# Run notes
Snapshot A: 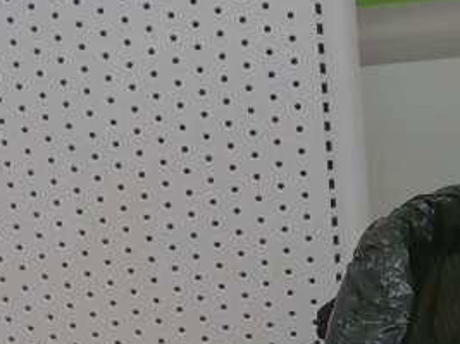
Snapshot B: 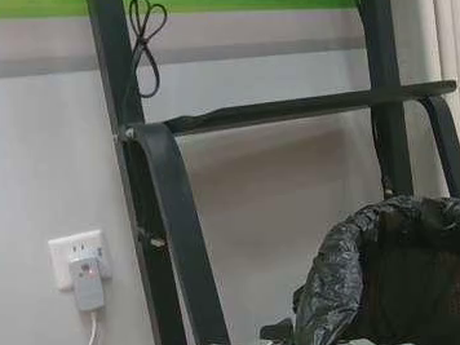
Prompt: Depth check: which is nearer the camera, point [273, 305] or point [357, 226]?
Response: Point [357, 226]

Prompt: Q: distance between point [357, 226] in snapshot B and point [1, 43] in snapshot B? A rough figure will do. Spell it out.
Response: Seventy-three centimetres

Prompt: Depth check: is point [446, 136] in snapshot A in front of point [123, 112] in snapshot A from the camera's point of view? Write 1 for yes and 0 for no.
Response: 0

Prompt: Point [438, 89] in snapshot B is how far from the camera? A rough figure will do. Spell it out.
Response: Eighty-one centimetres

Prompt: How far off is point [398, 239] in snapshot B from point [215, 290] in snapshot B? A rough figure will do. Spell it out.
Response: Forty-one centimetres

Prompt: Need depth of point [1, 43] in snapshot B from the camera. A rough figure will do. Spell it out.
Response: Eighty-two centimetres

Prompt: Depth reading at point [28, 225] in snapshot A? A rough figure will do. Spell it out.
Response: Fifty-three centimetres

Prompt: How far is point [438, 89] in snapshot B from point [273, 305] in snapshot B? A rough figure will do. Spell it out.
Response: Fifty-two centimetres

